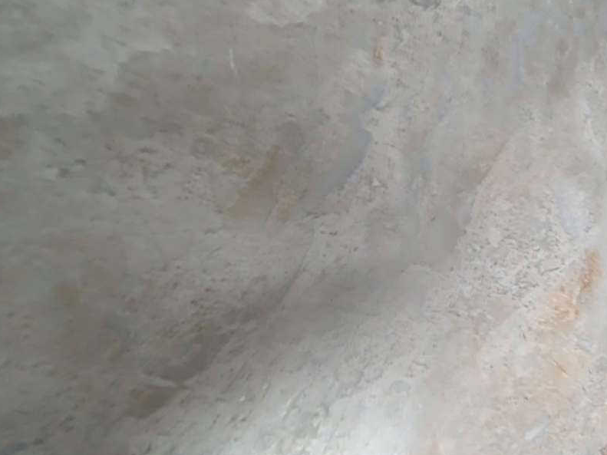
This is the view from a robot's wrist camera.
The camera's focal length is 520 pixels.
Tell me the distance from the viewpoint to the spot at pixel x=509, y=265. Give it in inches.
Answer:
approximately 5.4 inches
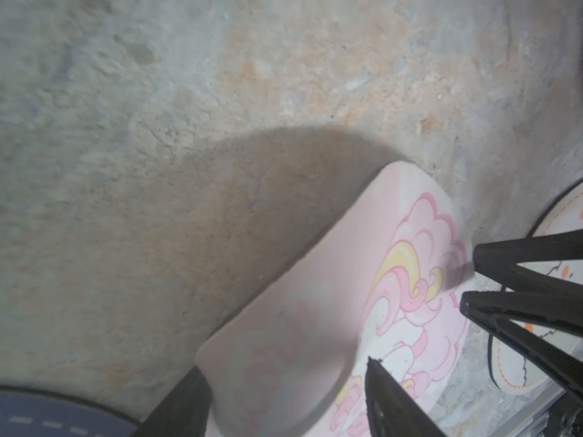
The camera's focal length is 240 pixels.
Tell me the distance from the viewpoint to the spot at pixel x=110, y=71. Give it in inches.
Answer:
approximately 2.5 inches
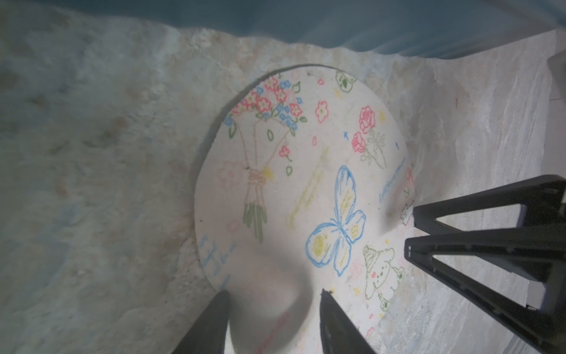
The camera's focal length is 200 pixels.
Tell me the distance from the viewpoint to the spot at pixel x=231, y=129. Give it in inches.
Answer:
approximately 3.4 inches
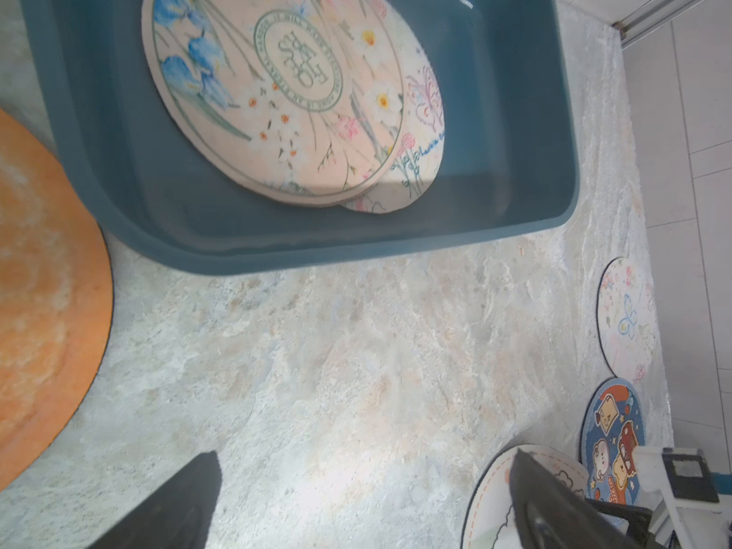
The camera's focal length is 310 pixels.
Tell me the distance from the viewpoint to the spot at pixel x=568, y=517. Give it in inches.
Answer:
approximately 2.6 inches
